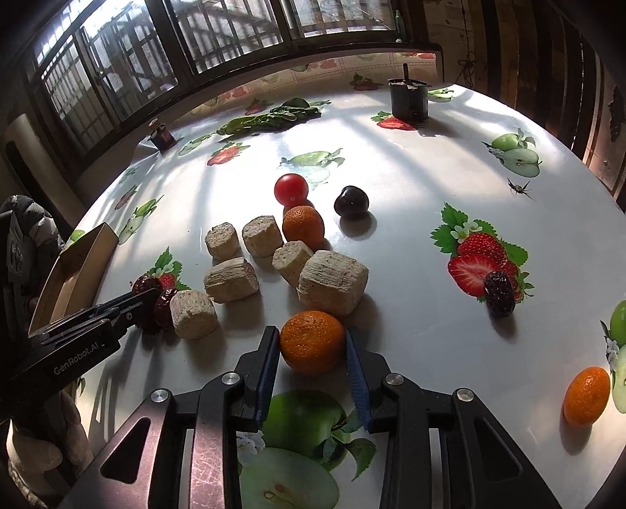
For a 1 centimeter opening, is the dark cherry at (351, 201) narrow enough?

no

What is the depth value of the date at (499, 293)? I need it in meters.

I'd say 0.097 meters.

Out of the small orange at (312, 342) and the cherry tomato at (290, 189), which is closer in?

The closer one is the small orange.

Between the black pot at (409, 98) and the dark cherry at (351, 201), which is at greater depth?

I'd go with the black pot.

